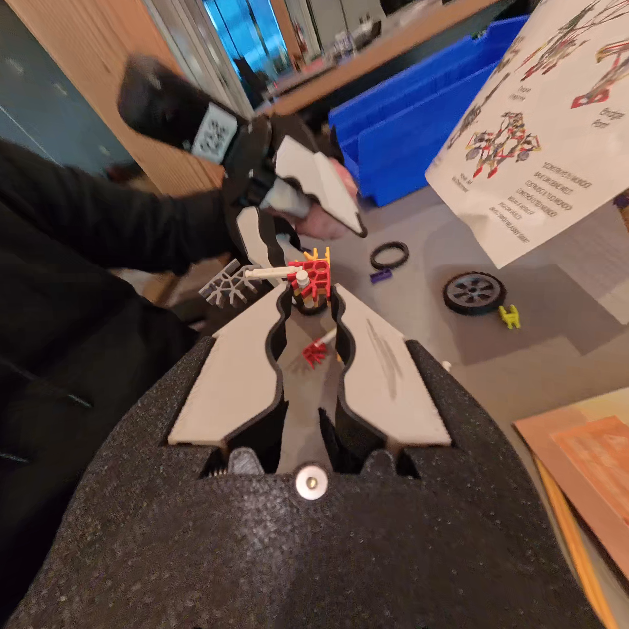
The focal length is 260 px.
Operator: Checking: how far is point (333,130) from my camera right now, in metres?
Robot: 0.450 metres
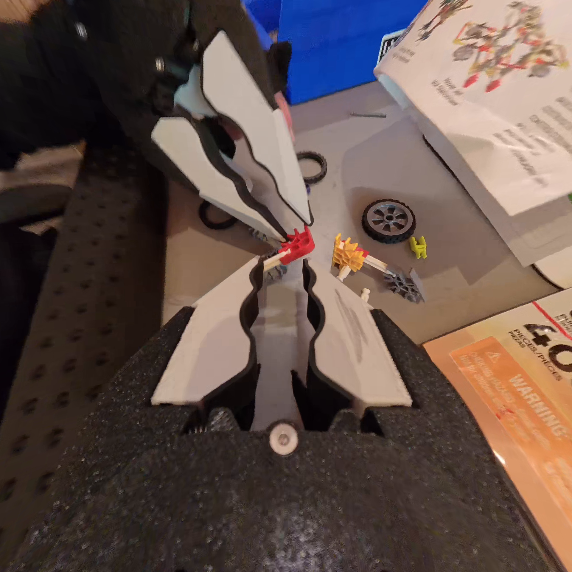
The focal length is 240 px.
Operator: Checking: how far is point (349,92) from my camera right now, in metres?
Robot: 0.315 metres
